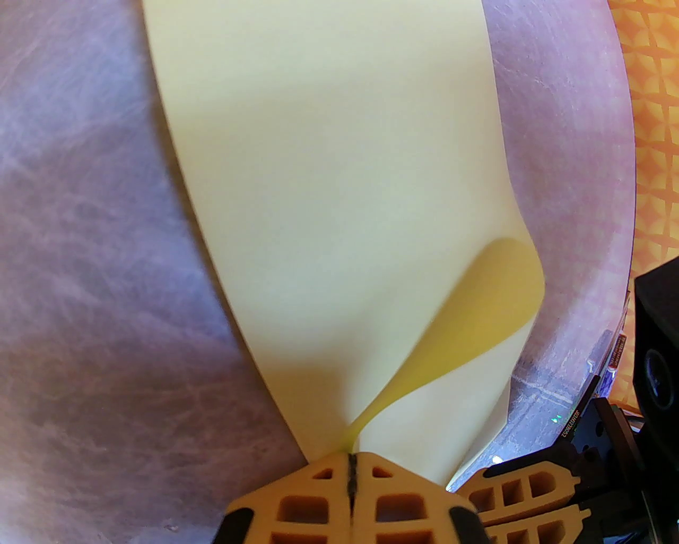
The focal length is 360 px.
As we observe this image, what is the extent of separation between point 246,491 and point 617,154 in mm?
352

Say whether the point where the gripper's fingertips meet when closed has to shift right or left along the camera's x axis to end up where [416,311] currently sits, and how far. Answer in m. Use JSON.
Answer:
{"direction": "right", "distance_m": 0.025}

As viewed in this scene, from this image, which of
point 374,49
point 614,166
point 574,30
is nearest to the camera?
point 374,49

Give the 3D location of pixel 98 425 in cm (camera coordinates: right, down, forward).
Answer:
(-4.5, 2.6, 5.0)

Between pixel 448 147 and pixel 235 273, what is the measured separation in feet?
0.20

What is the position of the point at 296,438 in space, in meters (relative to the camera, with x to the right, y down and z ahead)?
(-0.010, 0.036, 0.079)

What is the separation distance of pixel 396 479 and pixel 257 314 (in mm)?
49

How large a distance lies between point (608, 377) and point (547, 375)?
1.010ft

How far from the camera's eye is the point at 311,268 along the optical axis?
0.07 meters

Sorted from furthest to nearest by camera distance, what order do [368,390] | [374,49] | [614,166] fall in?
[614,166], [368,390], [374,49]

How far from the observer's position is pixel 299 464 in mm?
83

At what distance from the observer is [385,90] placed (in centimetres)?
6.9

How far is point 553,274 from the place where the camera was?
0.504 ft

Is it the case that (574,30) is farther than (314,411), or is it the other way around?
(574,30)

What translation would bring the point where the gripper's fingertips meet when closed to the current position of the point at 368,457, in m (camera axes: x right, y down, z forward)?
(0.012, -0.002, -0.009)

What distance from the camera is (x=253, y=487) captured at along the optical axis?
0.07 meters

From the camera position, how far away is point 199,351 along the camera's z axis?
0.06m

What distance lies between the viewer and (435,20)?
7.1cm

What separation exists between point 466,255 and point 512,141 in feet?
0.15

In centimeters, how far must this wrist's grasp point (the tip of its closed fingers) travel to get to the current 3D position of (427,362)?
3.9

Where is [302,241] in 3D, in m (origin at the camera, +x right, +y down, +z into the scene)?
(-0.007, -0.008, 0.067)

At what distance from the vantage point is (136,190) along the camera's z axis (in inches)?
1.85

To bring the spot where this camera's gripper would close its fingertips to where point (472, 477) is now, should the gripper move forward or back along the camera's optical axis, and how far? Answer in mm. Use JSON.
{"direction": "forward", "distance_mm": 22}

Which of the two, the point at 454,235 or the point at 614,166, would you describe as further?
the point at 614,166

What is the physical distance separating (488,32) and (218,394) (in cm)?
12.9

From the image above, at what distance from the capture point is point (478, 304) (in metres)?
0.11
